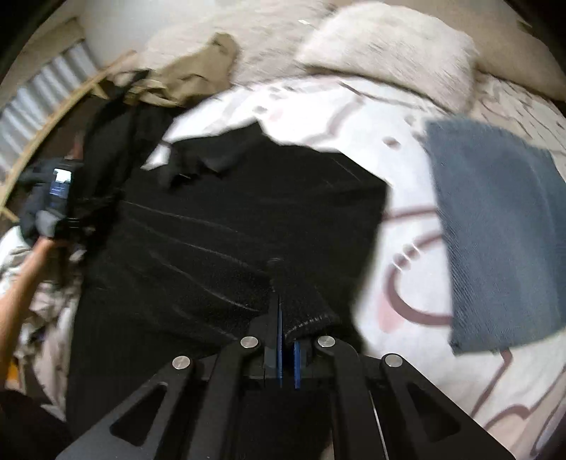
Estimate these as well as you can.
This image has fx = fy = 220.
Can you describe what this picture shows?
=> A gripper is pinching a black garment on a bed with a patterned white cover, with folded blue fabric to the right, cushions behind, and a person's arm at the left.
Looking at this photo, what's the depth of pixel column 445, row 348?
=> I'd estimate 5.0 in.
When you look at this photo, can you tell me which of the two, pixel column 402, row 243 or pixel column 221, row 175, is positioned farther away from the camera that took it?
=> Pixel column 221, row 175, it's more distant.
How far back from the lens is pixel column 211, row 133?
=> I'd say 14.2 in.
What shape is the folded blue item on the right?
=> It is roughly rectangular.
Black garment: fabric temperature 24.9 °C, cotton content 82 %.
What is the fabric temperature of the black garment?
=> 24.9 °C
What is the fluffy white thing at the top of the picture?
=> A pillow or cushion
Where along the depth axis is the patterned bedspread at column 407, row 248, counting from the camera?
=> Its depth is about 6.9 in.
